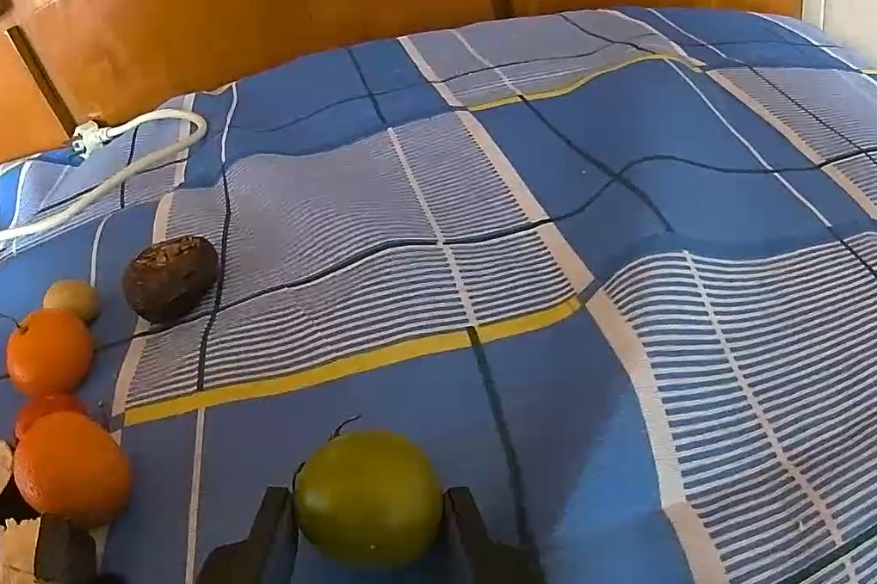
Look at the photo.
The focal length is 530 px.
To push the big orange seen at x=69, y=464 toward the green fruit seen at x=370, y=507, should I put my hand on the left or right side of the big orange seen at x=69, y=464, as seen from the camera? Left
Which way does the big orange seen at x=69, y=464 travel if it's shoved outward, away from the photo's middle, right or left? Left
